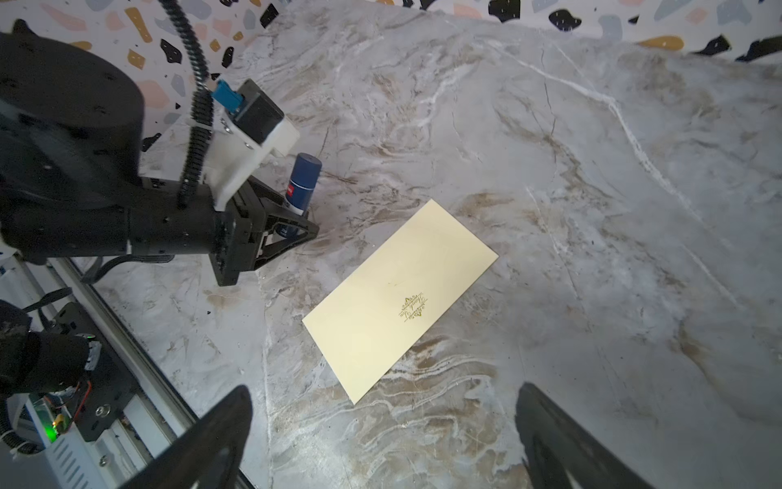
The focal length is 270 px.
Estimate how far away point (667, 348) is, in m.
0.254
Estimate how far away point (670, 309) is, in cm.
26.5
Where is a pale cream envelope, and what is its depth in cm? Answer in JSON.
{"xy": [376, 314], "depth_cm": 31.8}
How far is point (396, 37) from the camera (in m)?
0.519
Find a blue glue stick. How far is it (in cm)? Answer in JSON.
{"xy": [308, 165], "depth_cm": 26.6}
